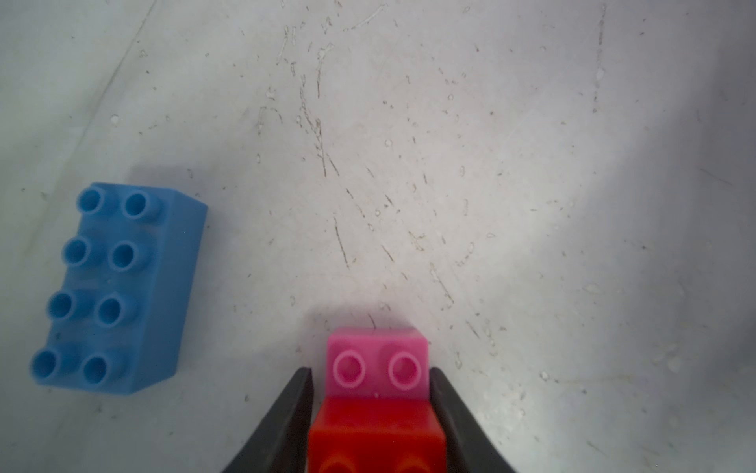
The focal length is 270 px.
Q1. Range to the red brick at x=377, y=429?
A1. 7 cm

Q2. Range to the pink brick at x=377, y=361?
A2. 9 cm

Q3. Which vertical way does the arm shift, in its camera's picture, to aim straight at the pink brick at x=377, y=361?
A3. up

